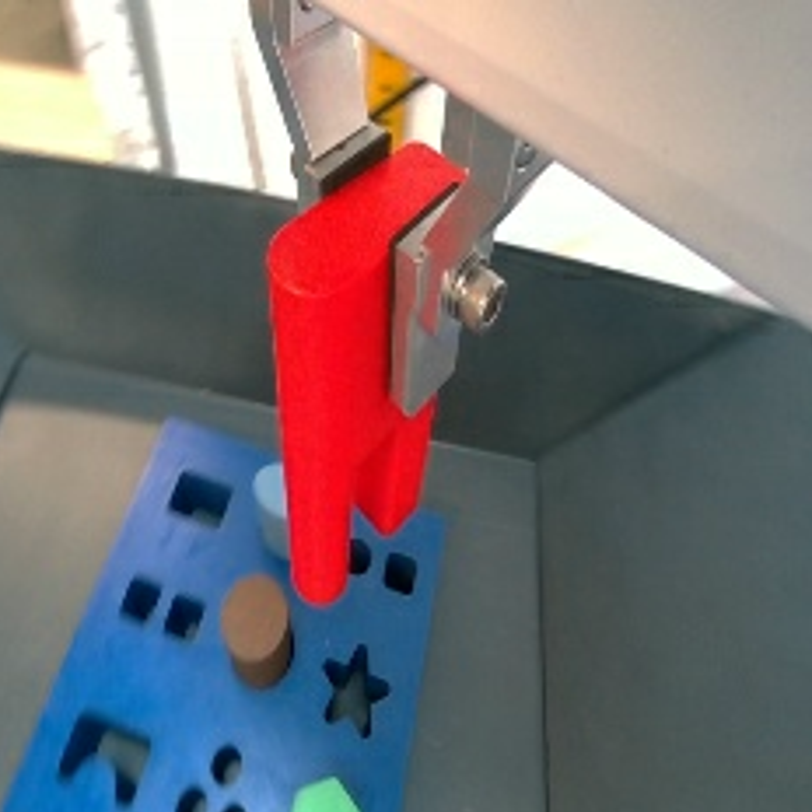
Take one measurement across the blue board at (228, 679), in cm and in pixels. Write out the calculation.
Real size ≈ 22.7 cm
Endpoints: (81, 624), (408, 748)
Size in pixels = √((408 - 81)² + (748 - 624)²) = 350 px
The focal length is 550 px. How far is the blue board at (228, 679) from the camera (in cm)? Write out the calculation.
Distance = focal length · real size / size in pixels = 550 · 22.7 / 350 = 35.7 cm
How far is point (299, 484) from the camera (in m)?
0.154
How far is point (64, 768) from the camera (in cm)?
33.8
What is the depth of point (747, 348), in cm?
39.4
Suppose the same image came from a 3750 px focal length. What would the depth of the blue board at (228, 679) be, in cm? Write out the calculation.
Distance = focal length · real size / size in pixels = 3750 · 22.7 / 350 = 243.2 cm
